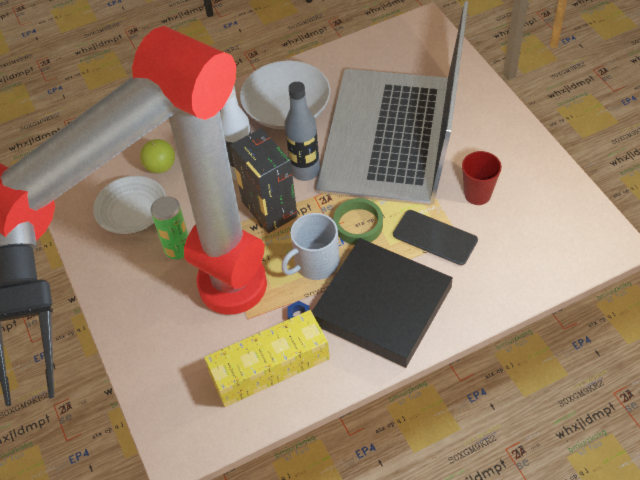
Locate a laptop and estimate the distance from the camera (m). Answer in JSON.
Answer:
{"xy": [391, 133], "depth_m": 1.848}

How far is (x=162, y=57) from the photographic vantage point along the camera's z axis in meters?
1.20

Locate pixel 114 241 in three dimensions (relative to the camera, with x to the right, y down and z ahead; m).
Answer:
(-0.396, 0.003, 1.747)

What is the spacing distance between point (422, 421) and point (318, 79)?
1.02 m

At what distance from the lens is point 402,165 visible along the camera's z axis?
5.896 ft

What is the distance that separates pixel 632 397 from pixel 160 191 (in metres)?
1.43

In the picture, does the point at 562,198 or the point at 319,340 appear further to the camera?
the point at 562,198

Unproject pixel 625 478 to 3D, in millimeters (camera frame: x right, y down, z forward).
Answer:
(781, 610, 2317)

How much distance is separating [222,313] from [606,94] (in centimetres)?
196.3

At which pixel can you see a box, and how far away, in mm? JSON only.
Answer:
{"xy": [264, 180], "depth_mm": 1611}

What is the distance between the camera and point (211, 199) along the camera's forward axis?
1.41m

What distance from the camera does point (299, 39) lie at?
3333 mm

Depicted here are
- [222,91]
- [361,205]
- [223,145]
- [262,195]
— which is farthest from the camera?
[361,205]

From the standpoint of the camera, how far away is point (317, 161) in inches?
70.27

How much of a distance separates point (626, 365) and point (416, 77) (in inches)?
43.23

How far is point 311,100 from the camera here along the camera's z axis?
1.92m

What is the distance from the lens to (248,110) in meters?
1.88

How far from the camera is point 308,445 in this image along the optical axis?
241.6 cm

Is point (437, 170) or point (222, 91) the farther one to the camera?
point (437, 170)
